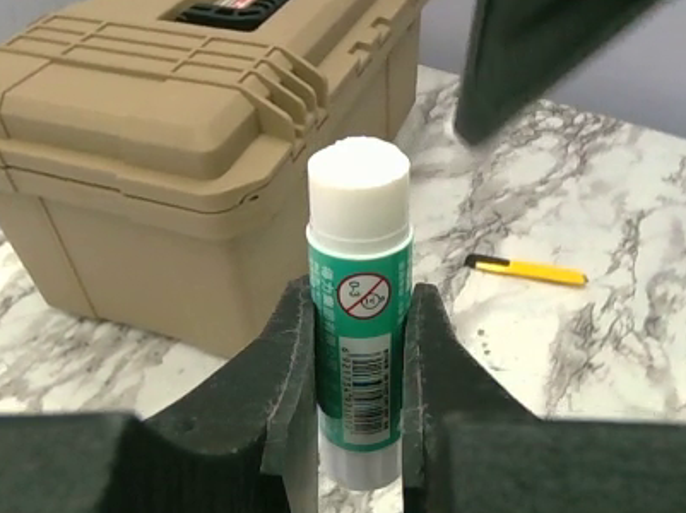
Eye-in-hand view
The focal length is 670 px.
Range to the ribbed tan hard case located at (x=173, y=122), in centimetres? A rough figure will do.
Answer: 38
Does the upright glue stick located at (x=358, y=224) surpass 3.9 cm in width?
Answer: nope
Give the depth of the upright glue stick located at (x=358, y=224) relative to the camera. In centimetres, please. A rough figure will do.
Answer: 11
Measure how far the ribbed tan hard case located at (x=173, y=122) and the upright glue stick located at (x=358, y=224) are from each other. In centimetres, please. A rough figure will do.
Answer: 30
